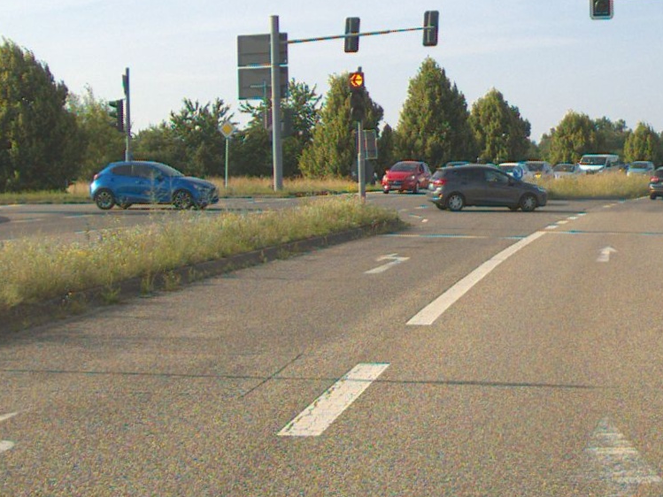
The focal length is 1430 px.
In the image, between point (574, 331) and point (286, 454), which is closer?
point (286, 454)

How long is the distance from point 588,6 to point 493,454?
3256 cm

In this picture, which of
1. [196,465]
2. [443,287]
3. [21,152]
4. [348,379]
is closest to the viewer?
[196,465]

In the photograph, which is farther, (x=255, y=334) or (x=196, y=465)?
(x=255, y=334)

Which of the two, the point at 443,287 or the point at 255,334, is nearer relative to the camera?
the point at 255,334

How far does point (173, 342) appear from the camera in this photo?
1282cm

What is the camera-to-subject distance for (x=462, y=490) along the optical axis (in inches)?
270

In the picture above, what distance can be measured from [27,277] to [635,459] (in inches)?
348

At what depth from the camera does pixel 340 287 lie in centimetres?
1826

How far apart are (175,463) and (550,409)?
8.27ft

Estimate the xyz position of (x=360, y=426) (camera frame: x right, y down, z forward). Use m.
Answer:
(0.18, 0.99, 8.50)

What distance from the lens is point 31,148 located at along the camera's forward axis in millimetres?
73151

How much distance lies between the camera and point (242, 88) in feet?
207

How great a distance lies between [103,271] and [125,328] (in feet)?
10.6

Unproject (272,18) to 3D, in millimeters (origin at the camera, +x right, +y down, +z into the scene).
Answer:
(-2516, -9405, 61770)

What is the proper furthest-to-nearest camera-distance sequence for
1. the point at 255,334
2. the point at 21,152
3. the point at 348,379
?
the point at 21,152, the point at 255,334, the point at 348,379

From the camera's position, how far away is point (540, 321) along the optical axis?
14.5 meters

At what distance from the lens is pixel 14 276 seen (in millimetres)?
15149

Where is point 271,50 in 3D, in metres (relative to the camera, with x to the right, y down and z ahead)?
(-2.55, -8.06, 61.89)

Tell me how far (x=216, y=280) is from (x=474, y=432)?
446 inches

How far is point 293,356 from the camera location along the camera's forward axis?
11.8 m

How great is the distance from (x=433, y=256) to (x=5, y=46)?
54.5 metres

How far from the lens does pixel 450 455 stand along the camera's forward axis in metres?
7.73
